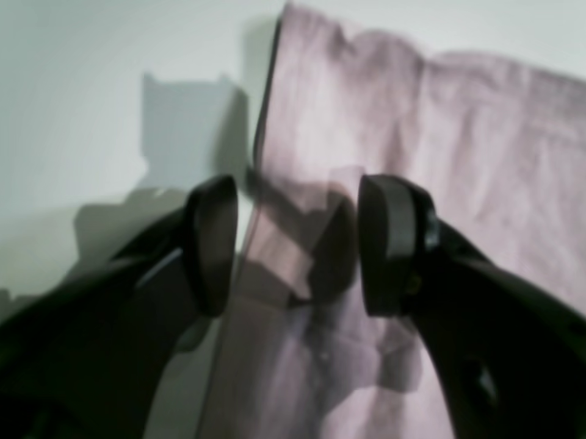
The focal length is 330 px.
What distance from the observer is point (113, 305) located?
64mm

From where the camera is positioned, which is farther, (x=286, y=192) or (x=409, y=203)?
(x=286, y=192)

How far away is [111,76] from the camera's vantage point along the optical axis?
5.47 inches

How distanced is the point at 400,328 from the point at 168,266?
8.9 centimetres

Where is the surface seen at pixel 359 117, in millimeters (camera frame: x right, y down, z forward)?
(27, -42, 134)

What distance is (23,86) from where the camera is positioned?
0.140 metres

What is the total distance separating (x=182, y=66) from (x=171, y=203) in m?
0.057

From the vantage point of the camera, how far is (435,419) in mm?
121

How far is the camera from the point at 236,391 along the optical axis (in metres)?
0.125

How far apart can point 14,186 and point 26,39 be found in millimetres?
62

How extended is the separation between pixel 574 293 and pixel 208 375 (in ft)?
0.482

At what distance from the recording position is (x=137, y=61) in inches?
5.47

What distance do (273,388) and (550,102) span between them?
16.1 centimetres

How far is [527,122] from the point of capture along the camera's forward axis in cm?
13.3

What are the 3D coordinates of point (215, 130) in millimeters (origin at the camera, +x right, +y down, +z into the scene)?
(-31, -36, 136)

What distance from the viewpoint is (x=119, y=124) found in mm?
137

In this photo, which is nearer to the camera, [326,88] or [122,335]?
[122,335]

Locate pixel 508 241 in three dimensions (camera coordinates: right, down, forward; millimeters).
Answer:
(85, 9, 128)

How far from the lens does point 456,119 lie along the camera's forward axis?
0.132 m

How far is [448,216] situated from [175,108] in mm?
118

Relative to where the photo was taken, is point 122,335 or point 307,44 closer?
point 122,335
